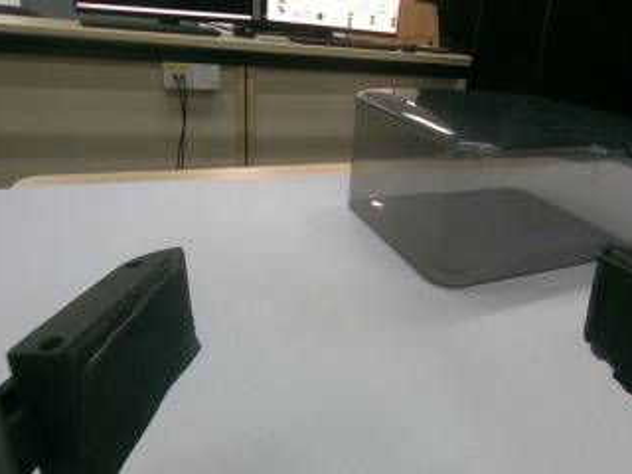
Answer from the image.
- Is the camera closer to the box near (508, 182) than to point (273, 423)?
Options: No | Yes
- No
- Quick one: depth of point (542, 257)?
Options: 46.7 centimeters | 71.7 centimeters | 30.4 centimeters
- 30.4 centimeters
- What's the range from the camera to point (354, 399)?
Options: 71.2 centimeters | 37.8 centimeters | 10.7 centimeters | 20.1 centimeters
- 20.1 centimeters
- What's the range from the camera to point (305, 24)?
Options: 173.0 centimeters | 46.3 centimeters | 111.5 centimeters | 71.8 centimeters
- 173.0 centimeters
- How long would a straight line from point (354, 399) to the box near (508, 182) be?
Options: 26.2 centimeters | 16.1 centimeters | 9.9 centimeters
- 16.1 centimeters
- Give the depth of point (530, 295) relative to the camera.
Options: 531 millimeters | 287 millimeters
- 287 millimeters
